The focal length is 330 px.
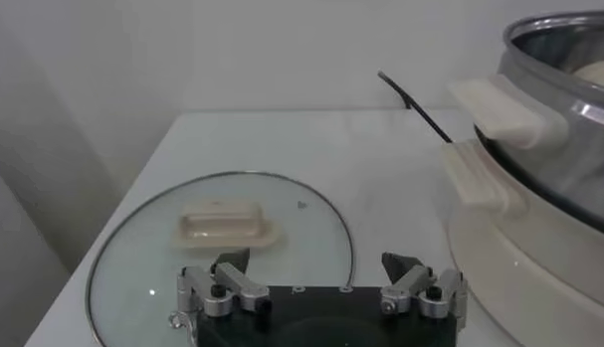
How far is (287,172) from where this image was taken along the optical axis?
1.548 feet

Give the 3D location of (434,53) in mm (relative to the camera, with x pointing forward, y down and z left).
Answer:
(581, -212, -234)

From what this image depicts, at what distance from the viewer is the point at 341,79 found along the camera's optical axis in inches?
23.61

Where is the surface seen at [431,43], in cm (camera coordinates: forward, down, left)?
(57.1, -22.6, -22.5)

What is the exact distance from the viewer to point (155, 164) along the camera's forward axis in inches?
19.33

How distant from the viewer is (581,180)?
19.2 centimetres

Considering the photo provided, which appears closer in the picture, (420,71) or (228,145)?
(228,145)

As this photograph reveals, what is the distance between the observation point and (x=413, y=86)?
61.7 centimetres

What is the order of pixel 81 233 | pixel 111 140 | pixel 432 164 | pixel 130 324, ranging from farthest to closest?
pixel 81 233
pixel 111 140
pixel 432 164
pixel 130 324

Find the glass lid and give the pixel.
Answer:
[218,238]

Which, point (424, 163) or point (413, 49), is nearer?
point (424, 163)

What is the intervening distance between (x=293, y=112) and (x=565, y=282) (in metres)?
0.48

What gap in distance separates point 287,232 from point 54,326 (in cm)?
23.5

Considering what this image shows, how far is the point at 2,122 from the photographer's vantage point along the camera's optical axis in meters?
0.63

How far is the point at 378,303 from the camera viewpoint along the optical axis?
0.15 metres

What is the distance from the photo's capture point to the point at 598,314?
207mm

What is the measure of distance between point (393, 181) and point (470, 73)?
12.21 inches

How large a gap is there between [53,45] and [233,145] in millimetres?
357
